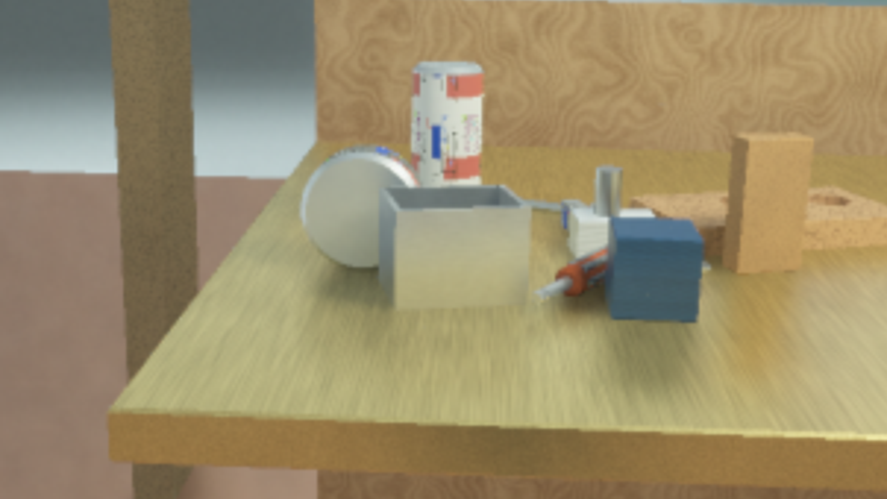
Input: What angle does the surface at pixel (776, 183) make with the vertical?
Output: about 0°
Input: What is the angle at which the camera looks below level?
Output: about 16°
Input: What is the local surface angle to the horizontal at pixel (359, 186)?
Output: about 90°
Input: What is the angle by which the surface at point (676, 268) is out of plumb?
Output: about 0°
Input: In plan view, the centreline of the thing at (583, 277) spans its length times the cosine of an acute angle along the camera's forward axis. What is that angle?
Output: about 33°
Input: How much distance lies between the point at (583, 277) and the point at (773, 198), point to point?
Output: about 16.2 centimeters
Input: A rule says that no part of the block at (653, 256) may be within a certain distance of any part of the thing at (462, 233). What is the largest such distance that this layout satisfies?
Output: about 5.1 centimeters
